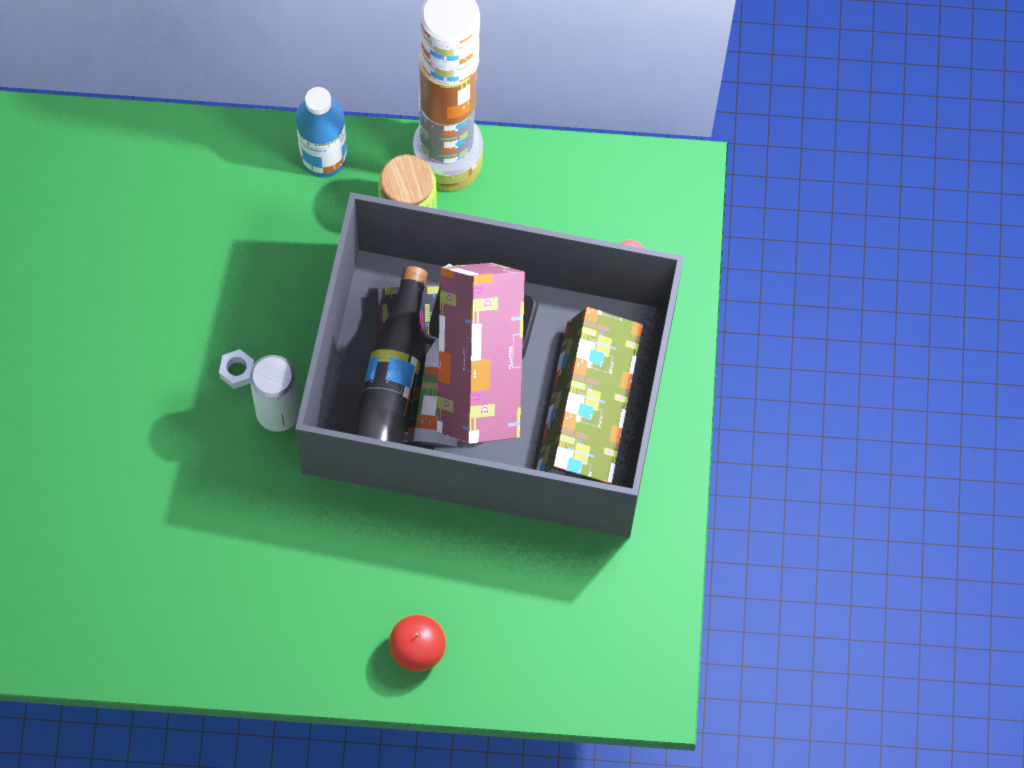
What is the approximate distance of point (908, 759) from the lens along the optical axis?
14.971ft

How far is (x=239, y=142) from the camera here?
4146mm

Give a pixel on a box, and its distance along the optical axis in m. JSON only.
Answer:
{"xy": [590, 396], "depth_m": 3.953}

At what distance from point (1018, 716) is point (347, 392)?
1.137 meters

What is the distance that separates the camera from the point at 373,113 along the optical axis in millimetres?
4864

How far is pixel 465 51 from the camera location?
3.757m

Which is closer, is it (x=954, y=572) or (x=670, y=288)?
(x=670, y=288)

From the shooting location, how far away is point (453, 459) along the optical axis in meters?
3.837

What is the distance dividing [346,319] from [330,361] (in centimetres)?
7.3

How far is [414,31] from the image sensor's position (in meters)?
4.591

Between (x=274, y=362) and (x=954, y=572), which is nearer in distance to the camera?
(x=274, y=362)

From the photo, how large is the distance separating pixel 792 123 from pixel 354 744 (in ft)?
3.654

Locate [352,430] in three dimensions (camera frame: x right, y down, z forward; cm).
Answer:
(-19.2, 5.6, 402.3)

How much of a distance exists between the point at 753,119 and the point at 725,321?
1.040ft

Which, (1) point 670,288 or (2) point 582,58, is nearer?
(1) point 670,288

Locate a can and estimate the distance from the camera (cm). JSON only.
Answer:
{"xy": [449, 39], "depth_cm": 372.0}

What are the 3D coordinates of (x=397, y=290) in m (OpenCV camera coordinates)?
(-0.139, -0.113, 4.049)

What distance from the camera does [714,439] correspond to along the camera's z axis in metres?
4.709

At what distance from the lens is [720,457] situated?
15.422 feet
